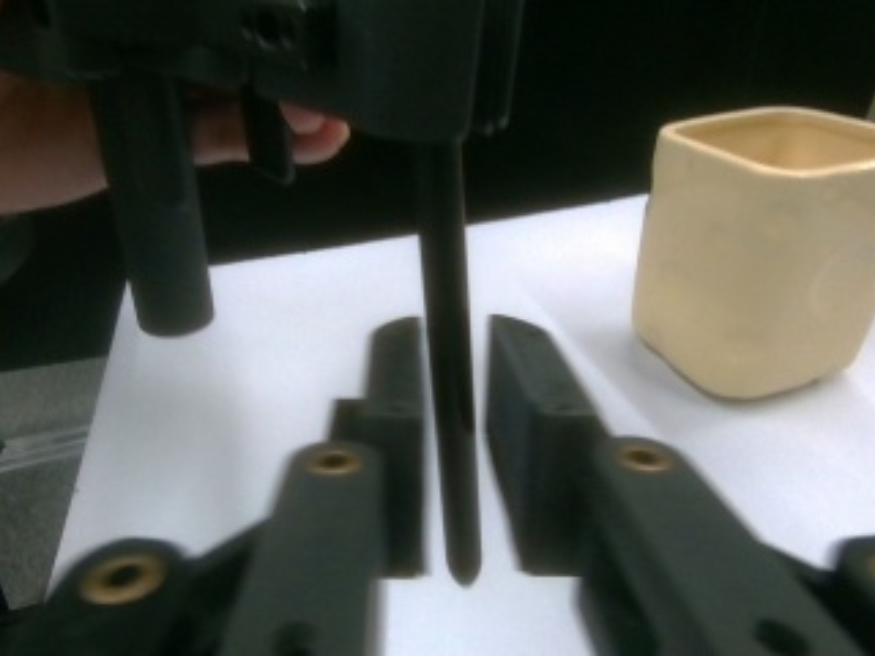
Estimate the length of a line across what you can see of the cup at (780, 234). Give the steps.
True size ≈ 13.8 cm
Endpoints: (745, 398), (807, 109)
Size in pixels = √((807 - 745)² + (398 - 109)²) = 296 px
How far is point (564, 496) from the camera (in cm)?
7.2
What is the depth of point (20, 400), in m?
1.323
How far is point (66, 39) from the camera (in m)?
0.094
